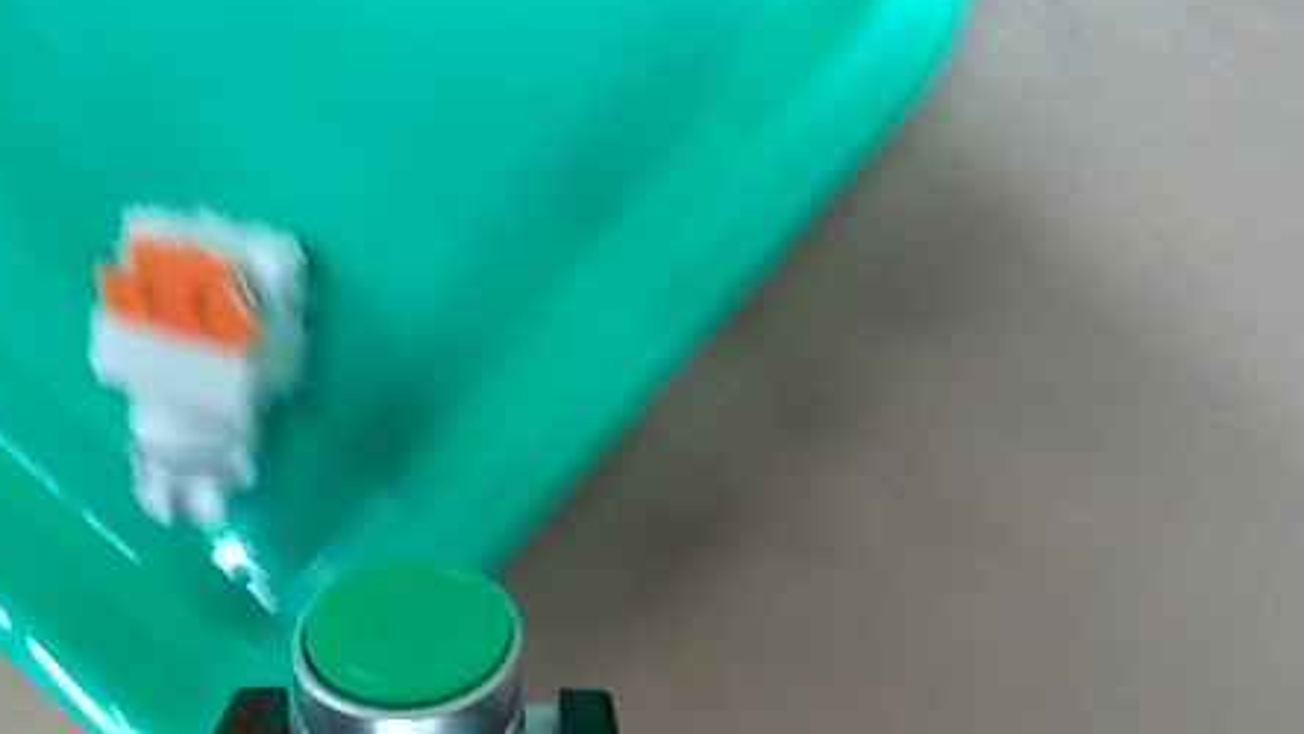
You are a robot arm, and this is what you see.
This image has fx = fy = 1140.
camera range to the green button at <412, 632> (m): 0.14
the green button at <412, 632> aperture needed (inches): 1
